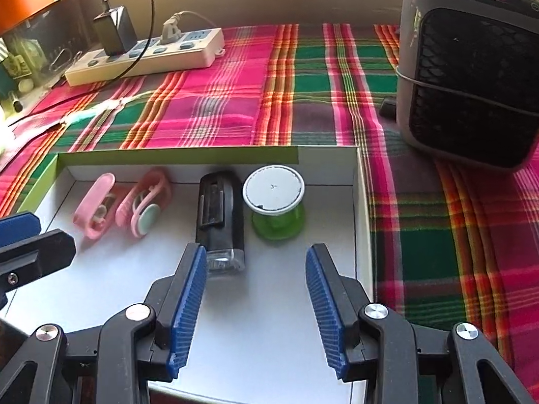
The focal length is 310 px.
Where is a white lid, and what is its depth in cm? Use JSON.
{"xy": [274, 189], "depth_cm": 17.1}
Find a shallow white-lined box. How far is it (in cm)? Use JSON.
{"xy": [256, 352], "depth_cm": 14.0}
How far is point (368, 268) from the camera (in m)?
0.13
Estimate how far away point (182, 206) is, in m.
0.21
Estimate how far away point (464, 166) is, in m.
0.20
